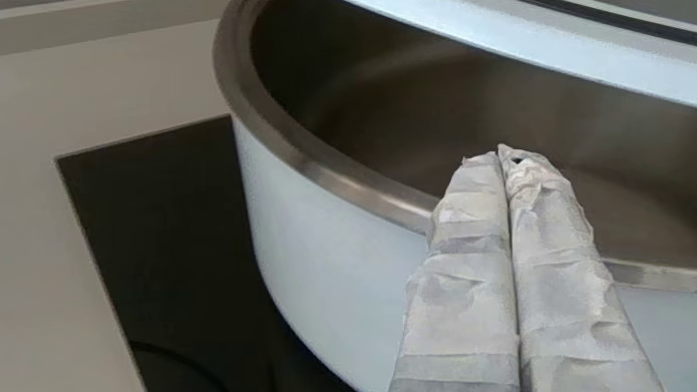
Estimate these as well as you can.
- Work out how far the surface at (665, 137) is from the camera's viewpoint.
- 348 mm
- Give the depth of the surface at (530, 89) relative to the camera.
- 386 mm
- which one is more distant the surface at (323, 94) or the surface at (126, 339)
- the surface at (323, 94)
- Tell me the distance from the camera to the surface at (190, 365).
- 277 mm
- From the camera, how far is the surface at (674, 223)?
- 328 mm
